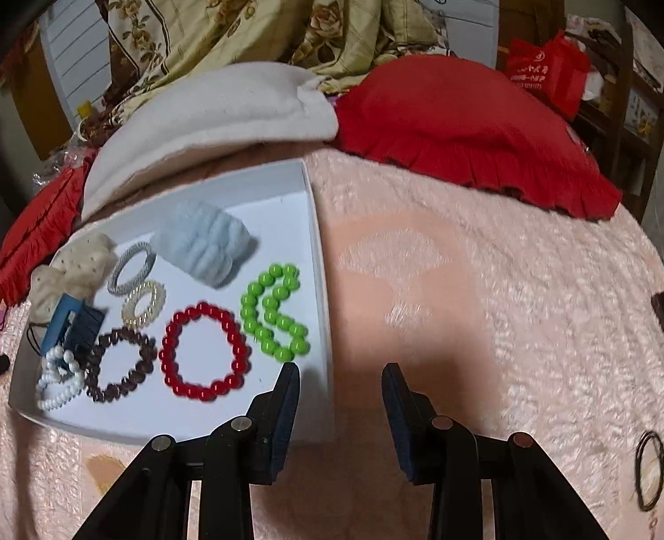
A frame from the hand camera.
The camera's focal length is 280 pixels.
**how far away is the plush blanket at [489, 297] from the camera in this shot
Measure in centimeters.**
15 centimeters

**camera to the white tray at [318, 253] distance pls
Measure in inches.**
7 inches

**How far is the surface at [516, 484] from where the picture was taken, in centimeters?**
4 centimeters

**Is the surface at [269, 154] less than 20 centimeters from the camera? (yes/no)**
No

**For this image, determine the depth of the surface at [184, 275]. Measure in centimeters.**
19 centimeters

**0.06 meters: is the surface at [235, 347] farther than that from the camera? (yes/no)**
Yes

